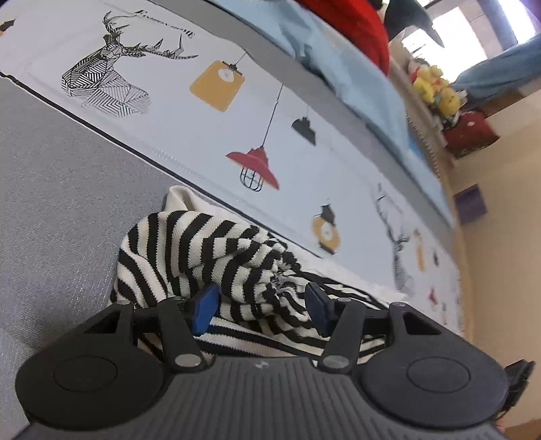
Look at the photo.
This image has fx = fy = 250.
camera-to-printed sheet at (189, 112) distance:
27.2cm.
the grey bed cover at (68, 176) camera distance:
16.7cm.
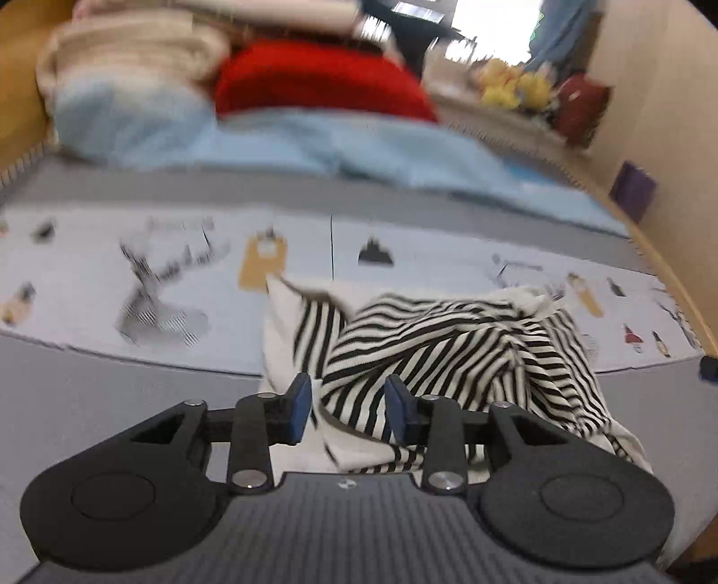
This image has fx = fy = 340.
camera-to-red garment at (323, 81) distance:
62.6cm.
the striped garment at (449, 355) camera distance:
34.0cm.
